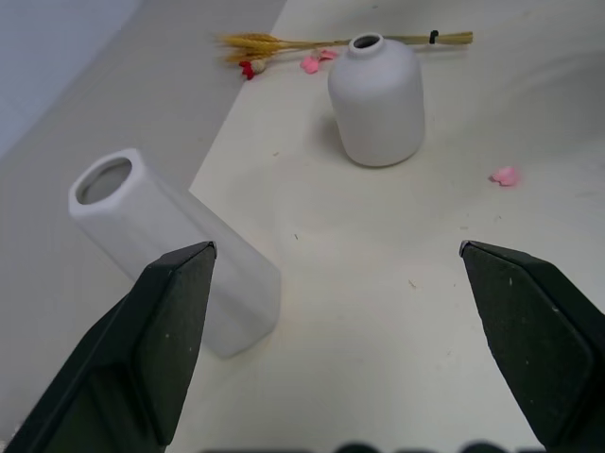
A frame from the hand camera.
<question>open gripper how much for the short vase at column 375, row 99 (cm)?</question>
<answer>Roughly 7.1 centimeters</answer>
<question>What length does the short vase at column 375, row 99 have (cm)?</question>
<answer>Roughly 10.2 centimeters</answer>
